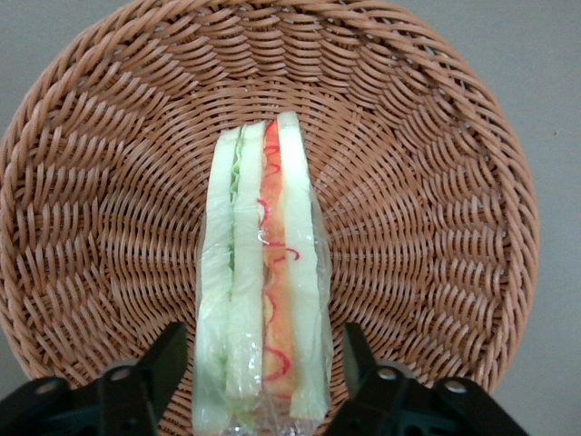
Q: What about the basket @ <420, 176>, within 20cm of the jaw tips?
A: Yes
